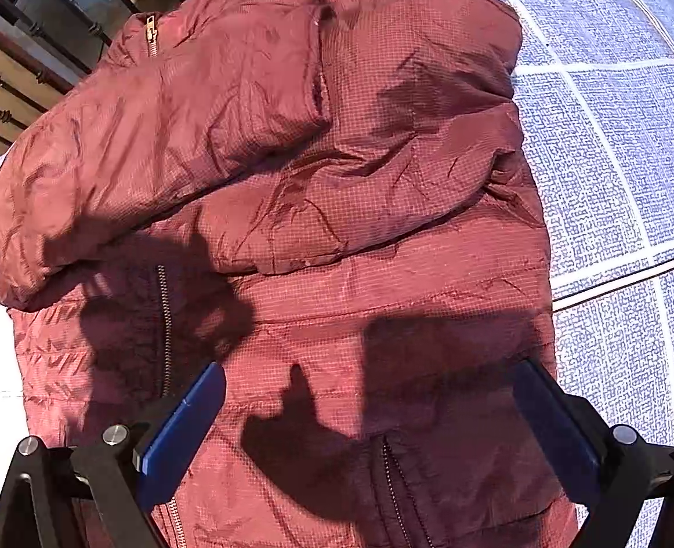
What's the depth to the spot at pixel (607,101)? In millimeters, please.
Roughly 195 mm
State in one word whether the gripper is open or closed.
Open
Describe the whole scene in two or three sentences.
A dark red padded jacket with metal zips lies on a surface, with its sleeves folded across its upper part. Blue-grey patterned fabric with white lines is visible on the right, and dark shadows fall across the jacket. Two black gripper fingers with blue pads reach in from the bottom corners.
